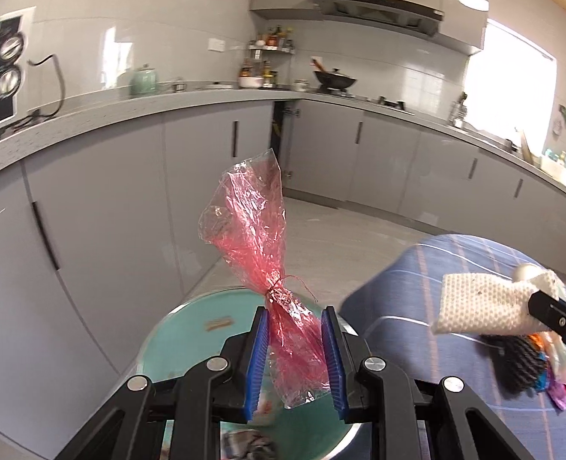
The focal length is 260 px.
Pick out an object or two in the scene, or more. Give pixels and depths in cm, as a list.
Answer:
- pink cellophane wrapper (259, 247): 12.8 cm
- sleeve (486, 307): 13.8 cm
- teal trash bin (191, 345): 29.1 cm

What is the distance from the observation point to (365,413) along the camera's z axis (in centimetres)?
5.8

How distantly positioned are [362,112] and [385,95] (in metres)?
0.61

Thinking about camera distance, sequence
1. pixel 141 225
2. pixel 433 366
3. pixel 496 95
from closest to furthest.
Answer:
pixel 433 366 → pixel 141 225 → pixel 496 95

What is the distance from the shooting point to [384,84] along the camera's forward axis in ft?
6.00

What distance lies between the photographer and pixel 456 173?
4.817 ft

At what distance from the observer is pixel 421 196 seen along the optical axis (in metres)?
1.64

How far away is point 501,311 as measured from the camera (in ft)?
0.43

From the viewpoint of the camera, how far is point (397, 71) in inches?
68.39

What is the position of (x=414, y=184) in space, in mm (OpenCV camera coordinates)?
(886, -319, 1623)

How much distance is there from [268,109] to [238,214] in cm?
123.8

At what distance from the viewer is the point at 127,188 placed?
0.56 metres

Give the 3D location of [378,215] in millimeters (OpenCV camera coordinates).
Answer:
(689, -112, 1820)

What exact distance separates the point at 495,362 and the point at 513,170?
1809 mm

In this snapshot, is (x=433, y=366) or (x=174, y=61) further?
(x=174, y=61)

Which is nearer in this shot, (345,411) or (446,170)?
(345,411)

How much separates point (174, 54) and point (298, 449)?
1.68 m

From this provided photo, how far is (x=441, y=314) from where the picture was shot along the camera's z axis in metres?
0.15
